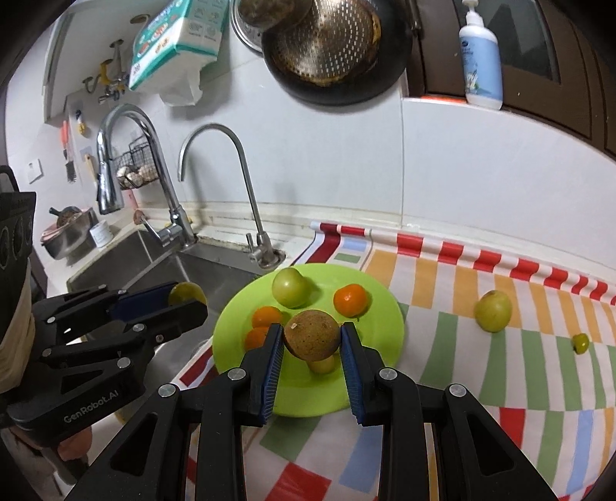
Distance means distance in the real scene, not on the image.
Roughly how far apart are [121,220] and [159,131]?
0.504m

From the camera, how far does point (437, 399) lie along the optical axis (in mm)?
64

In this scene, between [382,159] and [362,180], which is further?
[362,180]

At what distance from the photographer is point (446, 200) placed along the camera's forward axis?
309mm

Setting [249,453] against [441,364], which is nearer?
[249,453]

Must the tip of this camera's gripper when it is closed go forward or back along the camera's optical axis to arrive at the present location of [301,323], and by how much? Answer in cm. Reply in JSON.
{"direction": "back", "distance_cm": 1.9}

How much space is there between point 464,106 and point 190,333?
502 millimetres

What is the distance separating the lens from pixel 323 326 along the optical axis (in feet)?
0.355

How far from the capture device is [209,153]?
1.558 ft

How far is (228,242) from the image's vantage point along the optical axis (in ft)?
1.663

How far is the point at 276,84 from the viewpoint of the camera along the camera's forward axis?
314 mm

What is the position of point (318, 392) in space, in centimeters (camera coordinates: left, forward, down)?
(-0.6, 19.9, 11.8)

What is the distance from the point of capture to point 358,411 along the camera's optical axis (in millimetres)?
69

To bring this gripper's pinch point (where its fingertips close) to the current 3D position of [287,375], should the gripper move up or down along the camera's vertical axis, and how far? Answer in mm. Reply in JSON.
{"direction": "down", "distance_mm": 77}

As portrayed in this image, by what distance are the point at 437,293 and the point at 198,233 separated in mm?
557

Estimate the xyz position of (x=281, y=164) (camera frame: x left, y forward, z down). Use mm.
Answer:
(56, 412, -187)

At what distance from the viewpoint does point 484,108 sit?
0.203 metres

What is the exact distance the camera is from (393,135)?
0.960 feet

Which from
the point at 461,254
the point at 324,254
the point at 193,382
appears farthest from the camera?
the point at 324,254

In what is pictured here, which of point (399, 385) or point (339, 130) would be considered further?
point (339, 130)

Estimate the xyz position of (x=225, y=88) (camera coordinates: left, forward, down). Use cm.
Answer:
(17.1, 35.1, -35.1)

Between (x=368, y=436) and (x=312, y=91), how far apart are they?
42.1cm

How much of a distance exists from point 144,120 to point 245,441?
1.903 feet

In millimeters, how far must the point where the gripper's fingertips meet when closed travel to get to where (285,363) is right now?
133

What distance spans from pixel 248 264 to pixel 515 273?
48.0 cm

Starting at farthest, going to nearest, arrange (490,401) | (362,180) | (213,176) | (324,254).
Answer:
(213,176), (324,254), (362,180), (490,401)

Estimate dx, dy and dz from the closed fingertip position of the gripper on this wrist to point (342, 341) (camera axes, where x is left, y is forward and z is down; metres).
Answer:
(-0.014, -0.020, 0.000)
